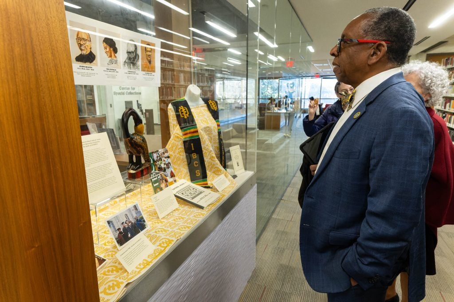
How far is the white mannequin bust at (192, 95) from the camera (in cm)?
161.4
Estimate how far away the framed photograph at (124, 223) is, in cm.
96.0
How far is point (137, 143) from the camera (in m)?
1.340
